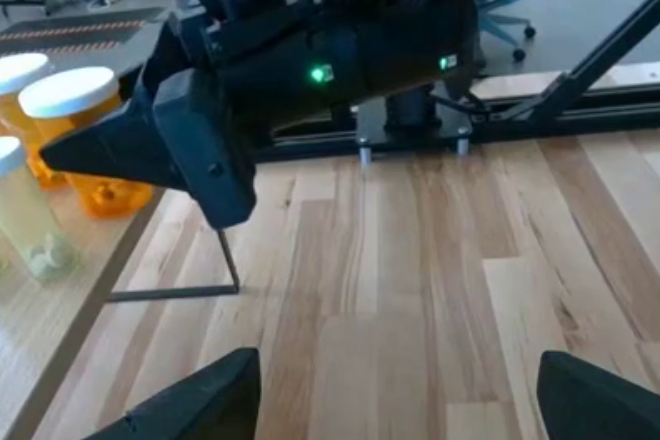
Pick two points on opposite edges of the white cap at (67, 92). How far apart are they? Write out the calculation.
Real size: about 4.4 cm
Opposite edges: (22, 106), (115, 78)
Size in pixels = sqrt((115 - 22)^2 + (106 - 78)^2) = 97 px
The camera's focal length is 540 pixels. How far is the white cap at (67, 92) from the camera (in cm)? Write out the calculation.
Distance from the camera = focal length * real size / size in pixels = 540 * 4.4 / 97 = 24.5 cm
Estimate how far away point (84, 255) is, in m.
0.260
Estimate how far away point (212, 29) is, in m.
0.220
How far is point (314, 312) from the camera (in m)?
0.424
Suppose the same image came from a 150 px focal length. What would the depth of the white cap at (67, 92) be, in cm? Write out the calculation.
Distance from the camera = focal length * real size / size in pixels = 150 * 4.4 / 97 = 6.8 cm
